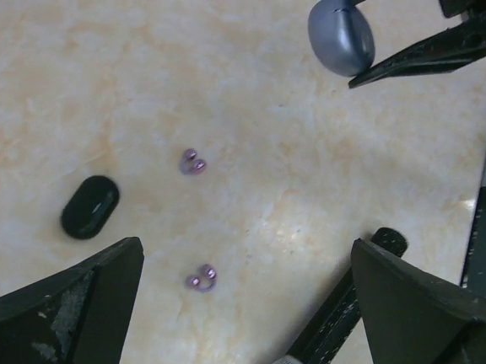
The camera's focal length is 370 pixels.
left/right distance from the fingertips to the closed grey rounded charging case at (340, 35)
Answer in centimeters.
right: 5.8cm
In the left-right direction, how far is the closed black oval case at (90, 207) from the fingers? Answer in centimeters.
left: 14.4cm
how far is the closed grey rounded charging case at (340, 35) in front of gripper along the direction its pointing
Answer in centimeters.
13.6cm
